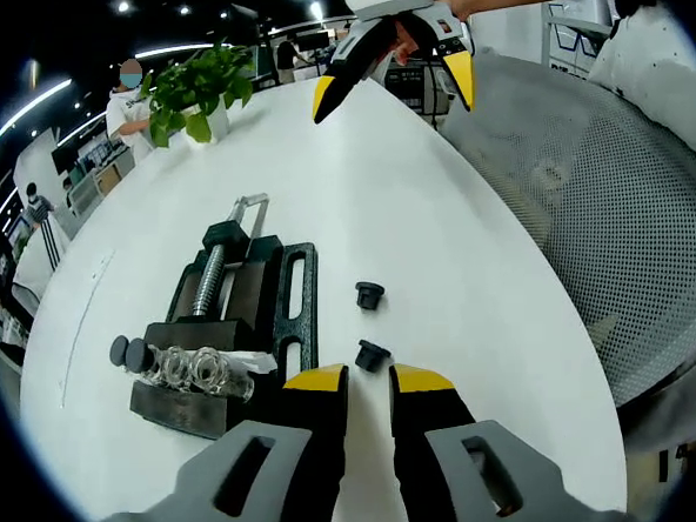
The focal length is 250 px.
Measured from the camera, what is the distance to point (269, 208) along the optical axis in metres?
0.266

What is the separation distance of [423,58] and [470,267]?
10.349 feet

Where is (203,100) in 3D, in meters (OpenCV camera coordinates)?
(-0.359, -0.386, 0.440)

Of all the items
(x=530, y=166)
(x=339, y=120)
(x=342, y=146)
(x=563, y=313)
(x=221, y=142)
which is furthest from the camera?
(x=221, y=142)

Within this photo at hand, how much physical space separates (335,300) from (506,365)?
120 millimetres

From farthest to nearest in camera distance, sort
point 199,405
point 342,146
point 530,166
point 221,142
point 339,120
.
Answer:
point 221,142, point 339,120, point 342,146, point 530,166, point 199,405

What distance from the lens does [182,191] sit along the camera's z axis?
37.2 centimetres

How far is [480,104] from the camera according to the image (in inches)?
10.16

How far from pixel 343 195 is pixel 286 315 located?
14.8 centimetres

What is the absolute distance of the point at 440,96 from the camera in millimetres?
2334

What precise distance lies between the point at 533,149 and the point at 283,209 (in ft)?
0.920

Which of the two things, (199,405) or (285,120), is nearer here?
(199,405)

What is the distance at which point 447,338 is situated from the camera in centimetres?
13.9

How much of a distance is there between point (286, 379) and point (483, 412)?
4.55 inches

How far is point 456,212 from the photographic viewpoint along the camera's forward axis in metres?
0.215

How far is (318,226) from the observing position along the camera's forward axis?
9.01 inches

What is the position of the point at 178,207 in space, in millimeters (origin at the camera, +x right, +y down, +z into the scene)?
(-275, -85, 329)

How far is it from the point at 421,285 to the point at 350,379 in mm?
80

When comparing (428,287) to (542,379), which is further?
(428,287)

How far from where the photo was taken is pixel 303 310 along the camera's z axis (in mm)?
159

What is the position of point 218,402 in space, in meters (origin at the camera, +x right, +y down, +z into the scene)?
(-0.059, 0.062, 0.087)

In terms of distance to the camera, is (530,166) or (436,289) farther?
(530,166)

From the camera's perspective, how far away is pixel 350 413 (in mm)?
119
